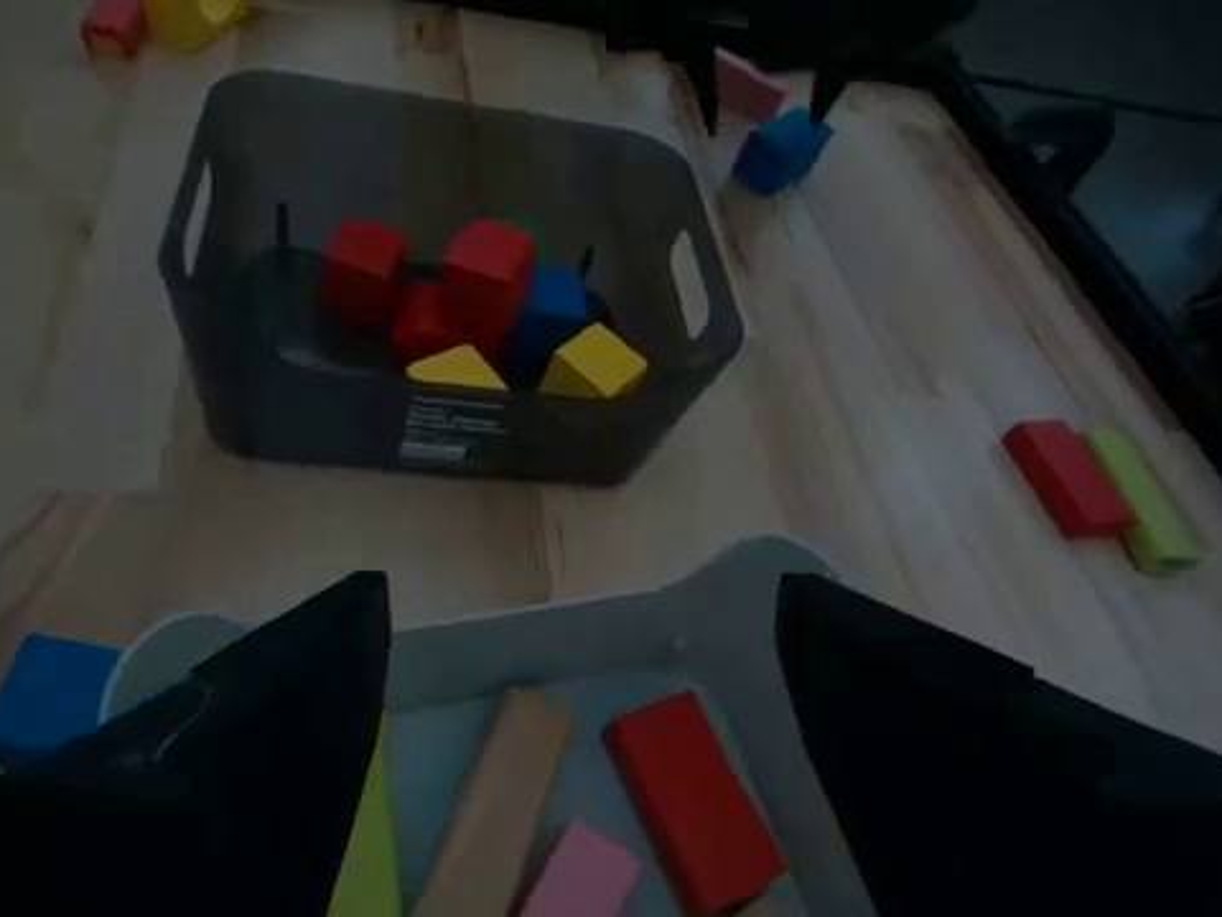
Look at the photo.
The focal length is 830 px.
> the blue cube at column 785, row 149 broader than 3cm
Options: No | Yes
Yes
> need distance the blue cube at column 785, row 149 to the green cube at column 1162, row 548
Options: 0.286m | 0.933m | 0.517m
0.286m
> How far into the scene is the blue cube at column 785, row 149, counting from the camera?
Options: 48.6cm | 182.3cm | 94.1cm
48.6cm
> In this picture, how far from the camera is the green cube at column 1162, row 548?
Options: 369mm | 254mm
369mm
